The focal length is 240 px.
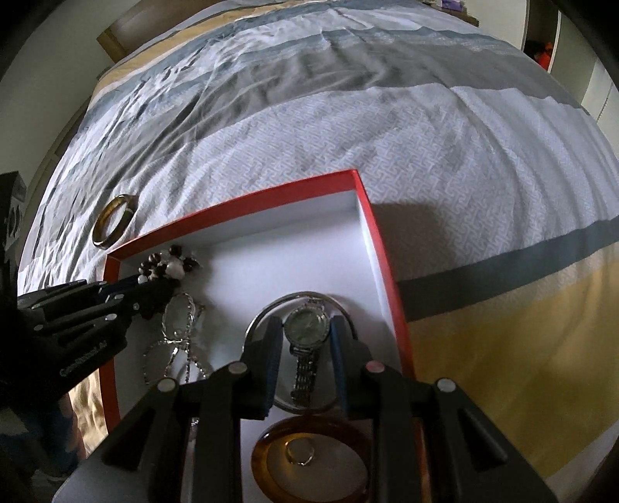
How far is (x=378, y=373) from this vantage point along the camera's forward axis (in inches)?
2.82

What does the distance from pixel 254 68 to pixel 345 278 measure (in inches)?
13.11

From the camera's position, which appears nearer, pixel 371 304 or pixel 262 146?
pixel 371 304

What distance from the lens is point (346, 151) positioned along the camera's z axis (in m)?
0.162

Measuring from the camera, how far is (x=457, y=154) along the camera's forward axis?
13.8 centimetres

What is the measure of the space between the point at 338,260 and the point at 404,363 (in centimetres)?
7.2

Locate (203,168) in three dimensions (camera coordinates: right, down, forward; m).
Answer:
(-0.096, -0.086, 0.197)

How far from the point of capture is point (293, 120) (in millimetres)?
185

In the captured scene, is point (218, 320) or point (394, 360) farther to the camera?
point (218, 320)

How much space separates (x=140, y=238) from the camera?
143 mm

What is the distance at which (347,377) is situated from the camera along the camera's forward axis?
0.074 m

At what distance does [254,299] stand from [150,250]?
0.095m

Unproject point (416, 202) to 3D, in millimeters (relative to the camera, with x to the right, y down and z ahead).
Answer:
(70, -37, 137)

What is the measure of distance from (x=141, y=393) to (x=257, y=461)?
11.6 centimetres

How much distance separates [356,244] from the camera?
0.457ft

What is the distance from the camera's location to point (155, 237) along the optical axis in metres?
0.145

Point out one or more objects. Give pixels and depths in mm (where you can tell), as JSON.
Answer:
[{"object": "watch", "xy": [307, 330], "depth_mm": 116}, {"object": "silver bangle", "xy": [263, 313]}]

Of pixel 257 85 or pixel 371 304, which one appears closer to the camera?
pixel 371 304
